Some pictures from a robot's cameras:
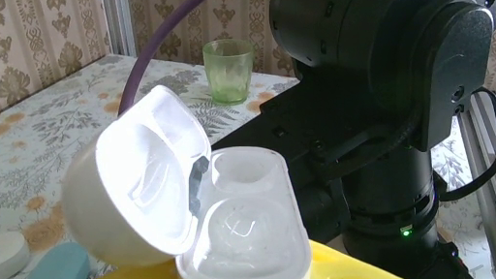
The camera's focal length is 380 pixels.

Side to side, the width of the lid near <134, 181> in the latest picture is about 2.3 cm.
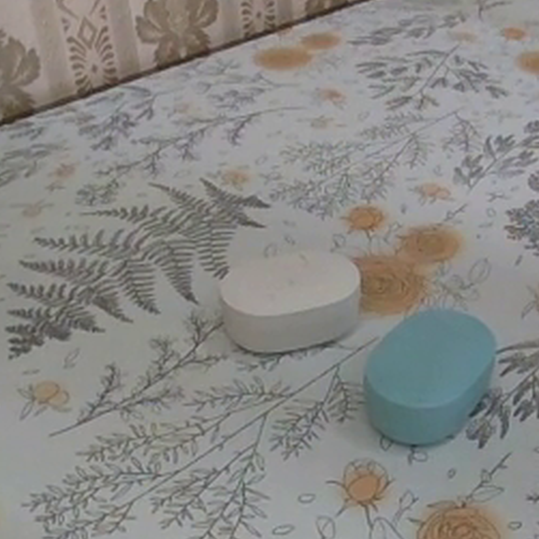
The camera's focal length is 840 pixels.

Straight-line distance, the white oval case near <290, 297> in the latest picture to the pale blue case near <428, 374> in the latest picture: 6.9 cm.
